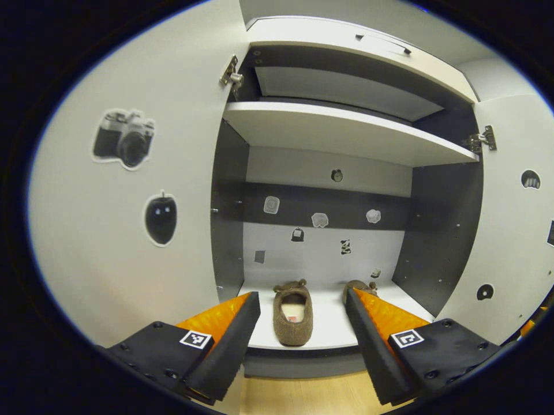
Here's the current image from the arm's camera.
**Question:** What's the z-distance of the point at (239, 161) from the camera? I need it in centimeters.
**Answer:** That's 42.2 centimeters.

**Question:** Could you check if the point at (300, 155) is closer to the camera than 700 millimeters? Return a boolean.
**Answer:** true

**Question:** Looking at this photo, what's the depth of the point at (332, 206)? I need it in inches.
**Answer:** Depth: 20.1 inches.

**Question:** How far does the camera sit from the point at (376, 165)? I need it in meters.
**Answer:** The camera is 0.486 meters from the point at (376, 165).

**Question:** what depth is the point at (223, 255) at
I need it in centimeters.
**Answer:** The camera is 35.5 centimeters from the point at (223, 255).

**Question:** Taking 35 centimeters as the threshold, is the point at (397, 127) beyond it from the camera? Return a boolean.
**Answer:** false

